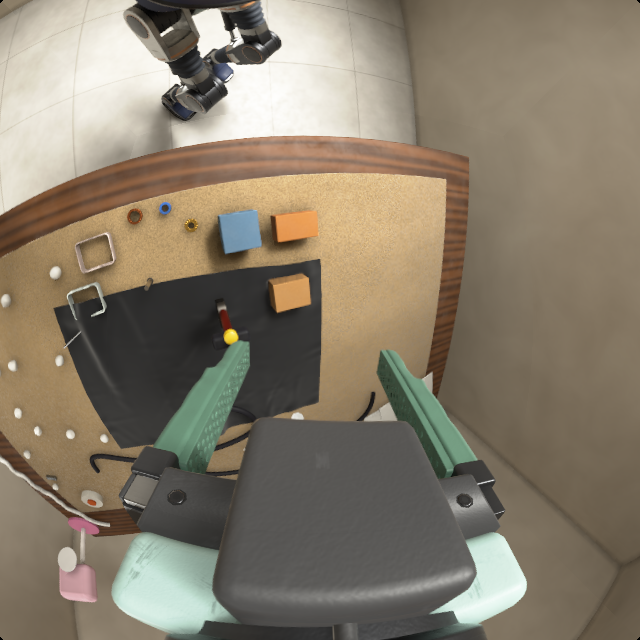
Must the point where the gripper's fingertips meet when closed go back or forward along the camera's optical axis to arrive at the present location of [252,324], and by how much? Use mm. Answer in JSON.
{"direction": "forward", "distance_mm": 508}

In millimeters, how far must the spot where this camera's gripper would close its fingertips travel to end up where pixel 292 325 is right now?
569

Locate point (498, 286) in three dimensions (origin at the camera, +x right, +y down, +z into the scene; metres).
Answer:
(0.972, -0.182, 1.250)

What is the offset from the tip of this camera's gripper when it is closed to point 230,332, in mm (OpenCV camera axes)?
(-125, -6, 207)

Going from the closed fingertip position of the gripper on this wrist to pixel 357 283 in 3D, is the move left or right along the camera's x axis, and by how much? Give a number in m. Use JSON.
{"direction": "right", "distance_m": 0.111}

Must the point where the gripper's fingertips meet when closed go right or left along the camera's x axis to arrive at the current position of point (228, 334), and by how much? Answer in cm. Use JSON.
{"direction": "left", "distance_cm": 12.7}

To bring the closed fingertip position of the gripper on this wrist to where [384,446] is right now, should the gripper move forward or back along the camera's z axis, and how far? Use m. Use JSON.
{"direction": "back", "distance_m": 0.125}

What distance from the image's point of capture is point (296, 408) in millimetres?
863

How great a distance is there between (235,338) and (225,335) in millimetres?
15

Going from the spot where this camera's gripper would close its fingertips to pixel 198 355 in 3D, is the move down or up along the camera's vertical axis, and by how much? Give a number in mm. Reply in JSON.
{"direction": "down", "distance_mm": 67}

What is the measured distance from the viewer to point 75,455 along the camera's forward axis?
1.847ft

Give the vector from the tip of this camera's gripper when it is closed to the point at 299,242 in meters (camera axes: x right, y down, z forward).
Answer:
(-0.047, -0.214, 0.478)

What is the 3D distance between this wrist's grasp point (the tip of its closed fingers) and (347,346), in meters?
0.692

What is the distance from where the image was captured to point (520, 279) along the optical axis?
1109 millimetres

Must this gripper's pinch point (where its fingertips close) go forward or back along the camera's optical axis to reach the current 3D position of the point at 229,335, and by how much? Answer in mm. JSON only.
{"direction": "forward", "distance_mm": 205}

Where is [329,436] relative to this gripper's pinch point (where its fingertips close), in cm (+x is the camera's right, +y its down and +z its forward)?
(0.5, -0.4, -12.3)

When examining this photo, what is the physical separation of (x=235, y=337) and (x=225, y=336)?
0.015 m

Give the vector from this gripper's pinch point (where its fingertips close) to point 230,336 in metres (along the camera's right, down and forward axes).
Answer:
(-0.124, 0.000, 0.206)

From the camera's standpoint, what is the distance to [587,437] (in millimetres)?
799

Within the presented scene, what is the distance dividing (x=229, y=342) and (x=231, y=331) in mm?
16
